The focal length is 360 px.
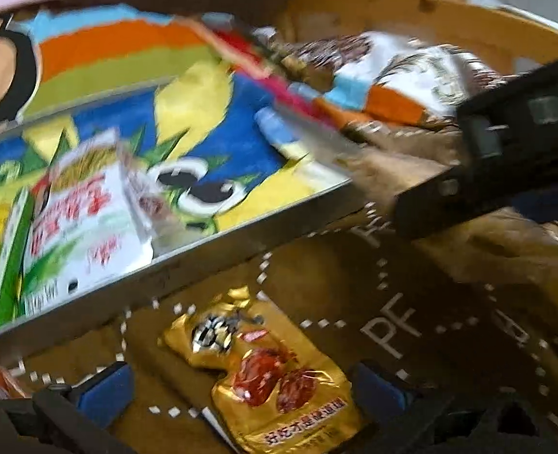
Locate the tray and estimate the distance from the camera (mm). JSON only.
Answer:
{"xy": [192, 260], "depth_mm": 181}

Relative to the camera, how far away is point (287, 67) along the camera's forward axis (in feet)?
1.45

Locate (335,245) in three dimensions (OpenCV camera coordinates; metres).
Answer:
(0.034, 0.011, 0.215)

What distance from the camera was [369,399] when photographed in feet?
0.37

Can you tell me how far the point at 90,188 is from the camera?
0.20 metres

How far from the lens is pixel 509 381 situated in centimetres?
12.5

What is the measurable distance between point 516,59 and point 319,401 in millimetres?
461

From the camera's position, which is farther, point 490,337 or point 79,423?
point 490,337

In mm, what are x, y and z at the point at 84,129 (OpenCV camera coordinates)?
(-191, -105, 317)

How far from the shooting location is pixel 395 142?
29.6 cm

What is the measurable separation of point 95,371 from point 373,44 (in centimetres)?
46.8

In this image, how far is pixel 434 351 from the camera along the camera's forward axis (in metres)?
0.15

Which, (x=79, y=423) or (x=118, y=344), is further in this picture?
(x=118, y=344)

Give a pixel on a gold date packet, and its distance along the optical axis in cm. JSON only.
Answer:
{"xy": [270, 379], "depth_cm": 13.6}

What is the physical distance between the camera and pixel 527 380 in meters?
0.12

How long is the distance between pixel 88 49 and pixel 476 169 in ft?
1.55

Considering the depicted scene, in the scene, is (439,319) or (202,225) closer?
(439,319)

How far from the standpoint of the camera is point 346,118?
32.9 cm

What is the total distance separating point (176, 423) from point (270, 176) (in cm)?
19.8
